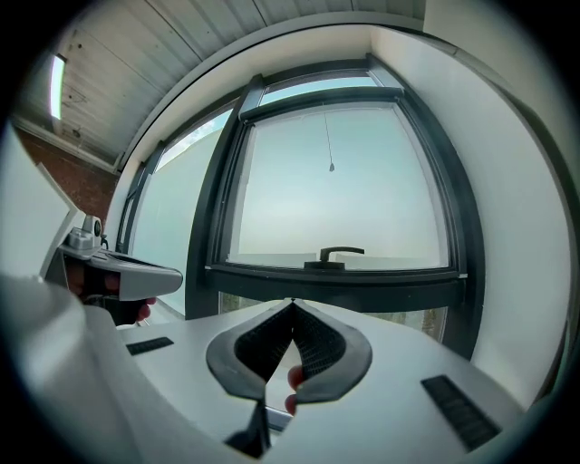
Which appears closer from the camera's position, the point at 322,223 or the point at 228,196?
the point at 322,223

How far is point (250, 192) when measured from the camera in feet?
1.835

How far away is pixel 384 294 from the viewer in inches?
11.30

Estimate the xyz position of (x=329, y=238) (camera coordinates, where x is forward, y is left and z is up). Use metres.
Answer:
(0.424, -0.115, -0.017)

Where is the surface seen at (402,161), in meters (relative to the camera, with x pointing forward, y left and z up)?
(0.395, -0.411, 0.269)

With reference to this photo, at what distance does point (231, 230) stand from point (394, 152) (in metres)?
0.725

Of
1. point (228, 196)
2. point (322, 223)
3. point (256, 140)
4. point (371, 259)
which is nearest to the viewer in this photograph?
point (371, 259)

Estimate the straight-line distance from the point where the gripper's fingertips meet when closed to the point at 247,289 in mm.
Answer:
346

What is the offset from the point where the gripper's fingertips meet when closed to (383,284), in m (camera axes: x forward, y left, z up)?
(0.185, -0.232, -0.073)

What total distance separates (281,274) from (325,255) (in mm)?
137

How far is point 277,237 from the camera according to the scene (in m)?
0.476

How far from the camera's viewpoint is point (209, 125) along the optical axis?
33.93 inches

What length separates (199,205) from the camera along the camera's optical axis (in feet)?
1.595

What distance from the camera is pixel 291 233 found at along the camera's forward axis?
46.5 centimetres

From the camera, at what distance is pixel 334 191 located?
0.451m

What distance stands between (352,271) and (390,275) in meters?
0.096

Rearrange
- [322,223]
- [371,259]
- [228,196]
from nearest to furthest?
[371,259] → [322,223] → [228,196]

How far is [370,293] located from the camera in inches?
11.78

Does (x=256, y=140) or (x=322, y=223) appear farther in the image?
(x=256, y=140)

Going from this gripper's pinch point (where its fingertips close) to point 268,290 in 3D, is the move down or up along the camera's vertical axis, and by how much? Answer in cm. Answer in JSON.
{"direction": "down", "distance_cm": 11.4}

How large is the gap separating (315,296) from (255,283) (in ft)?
0.609

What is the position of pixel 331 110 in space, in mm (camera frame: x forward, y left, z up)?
(533, -192, 618)

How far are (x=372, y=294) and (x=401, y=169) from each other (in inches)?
17.47

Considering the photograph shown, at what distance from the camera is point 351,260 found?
14.51 inches

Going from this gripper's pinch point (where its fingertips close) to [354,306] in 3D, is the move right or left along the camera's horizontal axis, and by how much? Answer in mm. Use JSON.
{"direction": "right", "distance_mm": 163}

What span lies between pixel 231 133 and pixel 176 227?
24.72 inches
